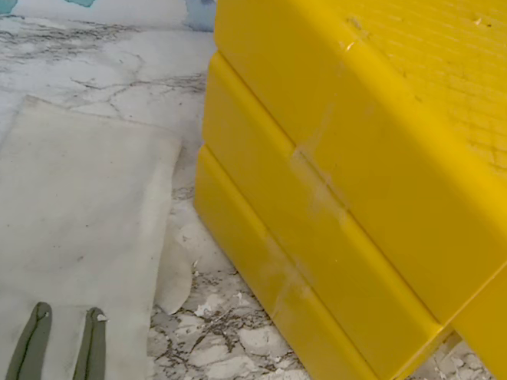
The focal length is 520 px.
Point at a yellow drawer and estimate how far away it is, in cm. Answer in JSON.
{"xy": [367, 297], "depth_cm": 27.4}
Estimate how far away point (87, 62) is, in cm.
48.0
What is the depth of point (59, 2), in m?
0.491
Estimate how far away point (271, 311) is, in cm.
37.4
